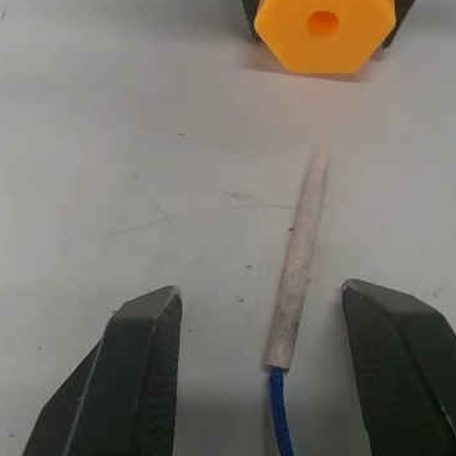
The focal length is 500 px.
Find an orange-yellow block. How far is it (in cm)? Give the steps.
Pixel: (326, 9)
Opposite edges: (258, 12), (394, 12)
Apparent span = 394 − 258 = 136 px
Real span ≈ 3.0 cm
Distance = focal length × real span / apparent span = 500 × 3.0 / 136 = 11.0 cm
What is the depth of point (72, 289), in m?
0.106
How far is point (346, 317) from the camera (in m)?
0.098
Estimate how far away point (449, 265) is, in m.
0.107
